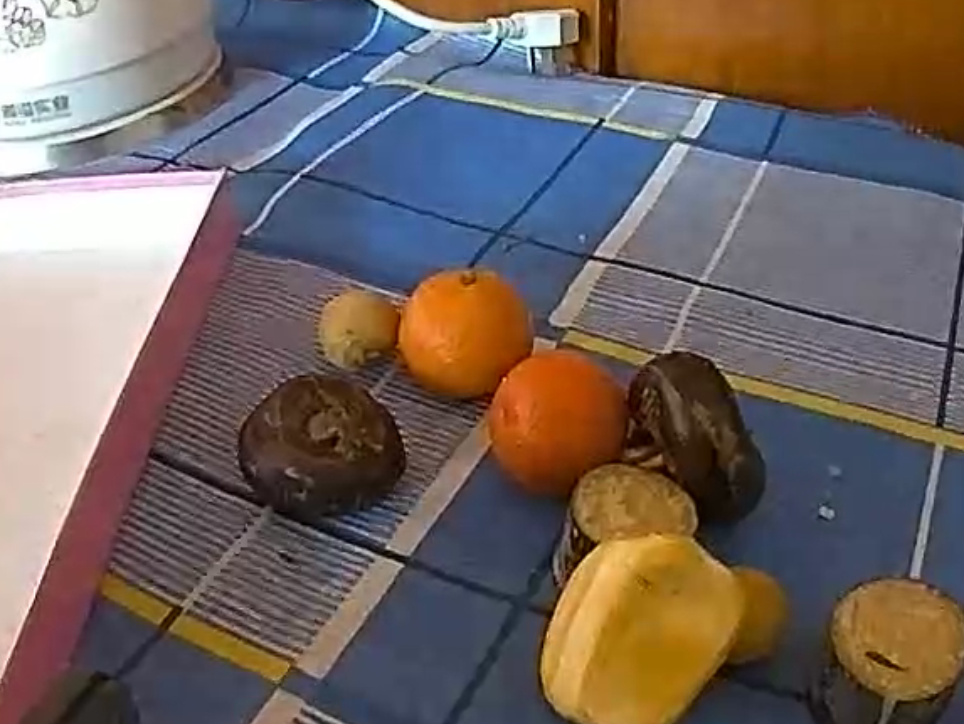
width of the yellow fruit @ (645,622) in scene = 1.5 in
viewer distance to the yellow fruit @ (645,622) = 8.7 in
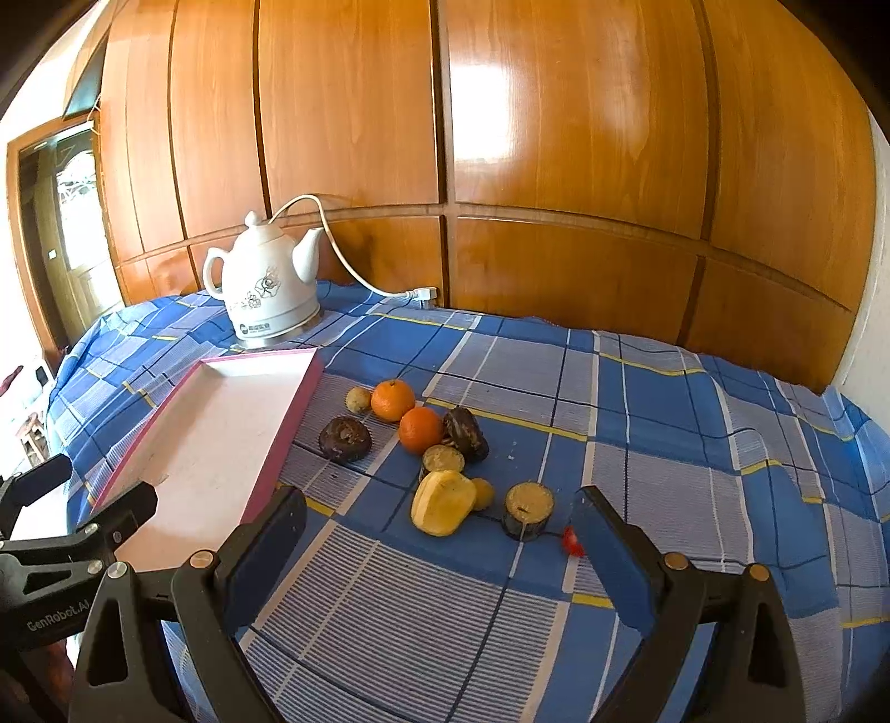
viewer distance to the white ceramic kettle = 16.6 in
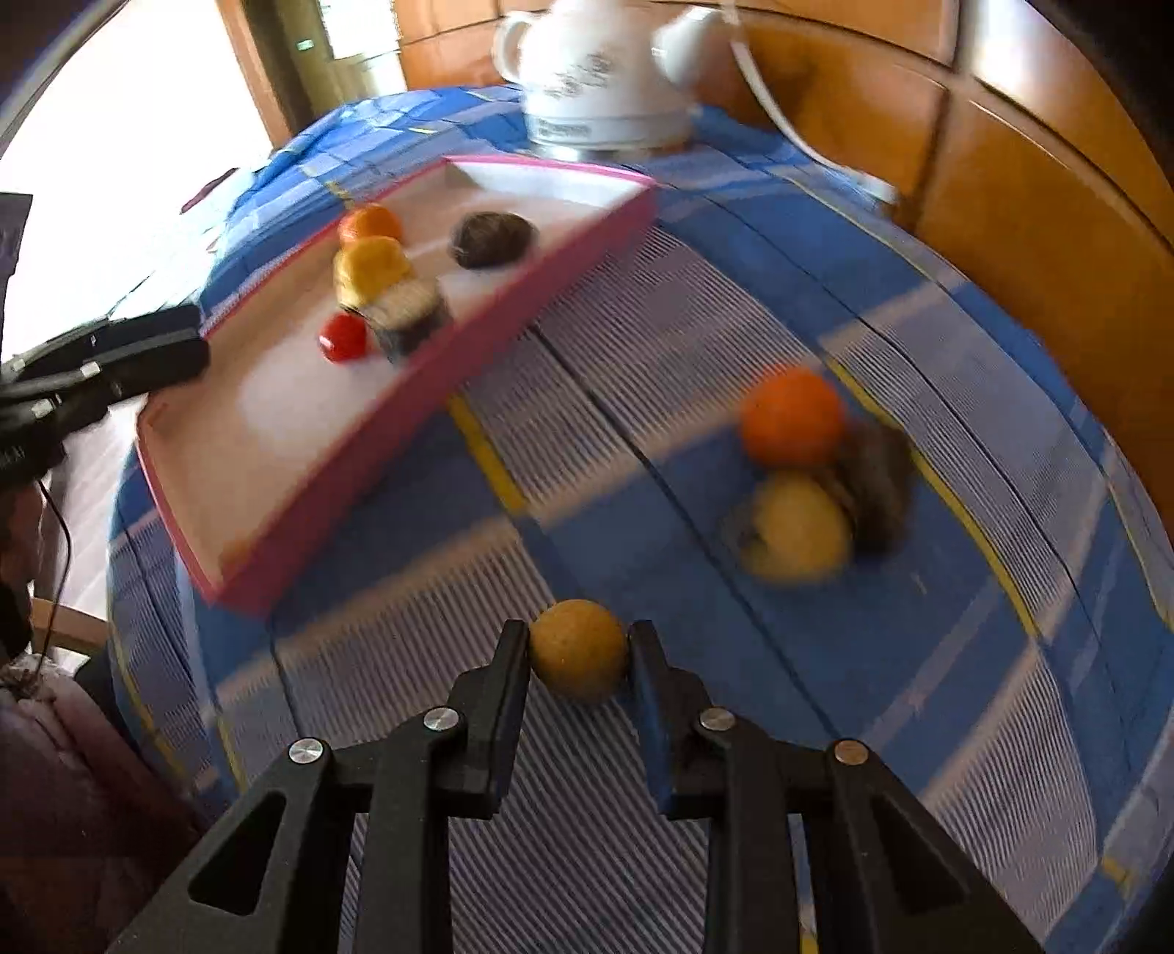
viewer distance to the pink-rimmed tray = 6.9 in
